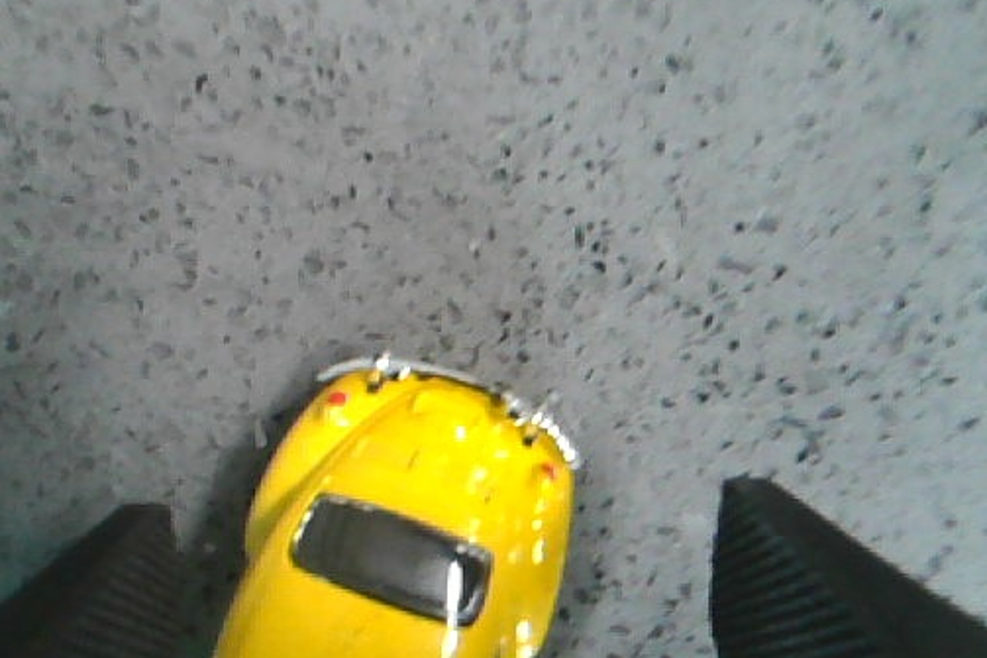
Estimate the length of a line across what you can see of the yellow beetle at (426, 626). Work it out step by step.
Actual size ≈ 4.2 cm
Edge pixels: (243, 576), (532, 655)
Size in pixels = sqrt((532 - 243)^2 + (655 - 576)^2) = 300 px
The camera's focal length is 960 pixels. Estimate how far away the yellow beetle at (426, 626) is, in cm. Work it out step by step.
Depth = focal length * actual size / size in pixels = 960 * 4.2 / 300 = 13.4 cm
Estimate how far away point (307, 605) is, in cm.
12.6
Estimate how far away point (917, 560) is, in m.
0.152
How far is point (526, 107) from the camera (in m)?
0.157
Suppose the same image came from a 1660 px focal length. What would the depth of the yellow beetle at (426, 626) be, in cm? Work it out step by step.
Depth = focal length * actual size / size in pixels = 1660 * 4.2 / 300 = 23.2 cm
